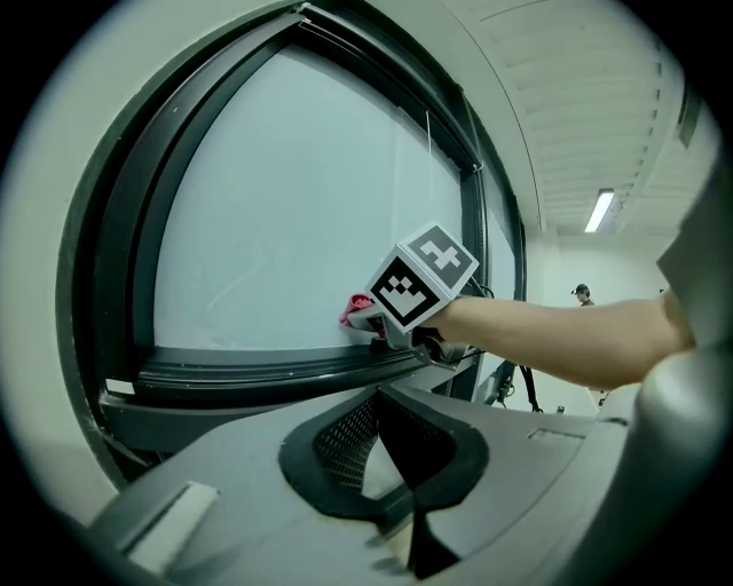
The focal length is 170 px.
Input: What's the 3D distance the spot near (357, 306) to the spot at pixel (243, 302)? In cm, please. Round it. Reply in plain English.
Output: Around 17 cm.
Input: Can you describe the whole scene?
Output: A fisheye view shows an indoor room with pale walls and a large dark-framed window or panel. An arm reaches in from the right with a black-and-white patterned cube near the wrist, and a pinkish-red item is by the hand. A person in a dark cap is in the background under a ceiling light, and a grey device with black jaw-like parts fills the bottom of the view.
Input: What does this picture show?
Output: A person's arm, with a marker cube at the wrist, holds a pinkish-red cloth-like item against a large dark-framed window or panel.
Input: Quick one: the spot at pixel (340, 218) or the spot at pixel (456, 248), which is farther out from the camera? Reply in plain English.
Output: The spot at pixel (340, 218) is deeper.
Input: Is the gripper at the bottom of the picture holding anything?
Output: No, nothing is visible in it.
